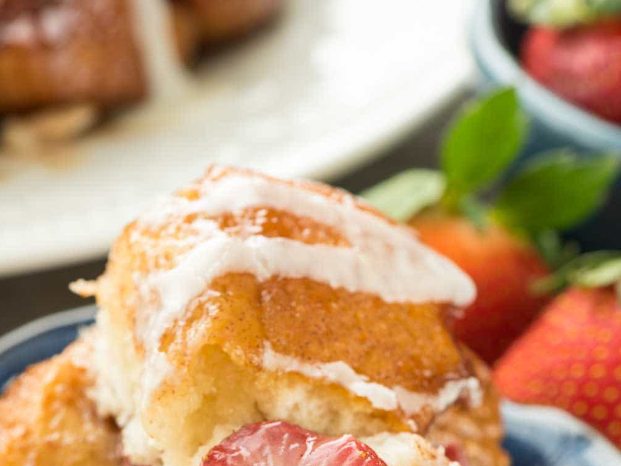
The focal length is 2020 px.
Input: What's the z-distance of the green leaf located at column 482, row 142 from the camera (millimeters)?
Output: The camera is 479mm from the green leaf located at column 482, row 142.
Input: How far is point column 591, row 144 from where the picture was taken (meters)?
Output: About 0.513m from the camera.
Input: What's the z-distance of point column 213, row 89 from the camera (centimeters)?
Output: 63.9cm, roughly.
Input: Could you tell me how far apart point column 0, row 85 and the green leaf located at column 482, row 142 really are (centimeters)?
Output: Approximately 18.2cm.
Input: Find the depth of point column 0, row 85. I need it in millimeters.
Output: About 602mm from the camera.
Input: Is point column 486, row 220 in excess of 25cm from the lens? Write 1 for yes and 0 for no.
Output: 1
